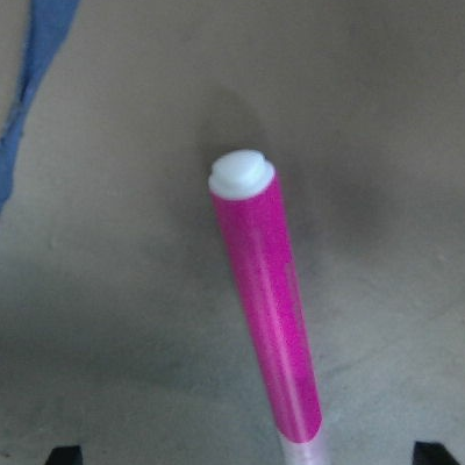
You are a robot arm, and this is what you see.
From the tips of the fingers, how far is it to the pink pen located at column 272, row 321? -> 4.6 cm
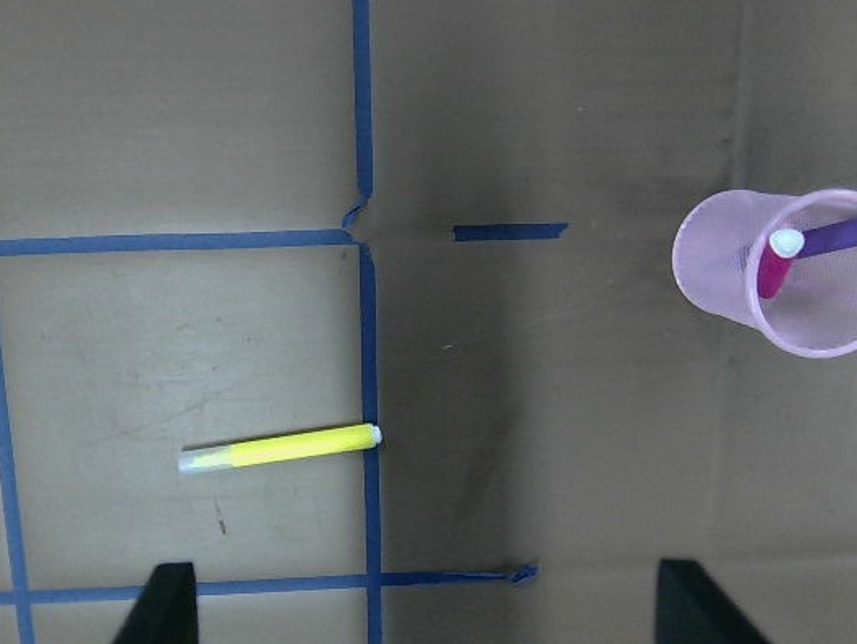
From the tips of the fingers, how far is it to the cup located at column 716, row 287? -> 34.0 cm
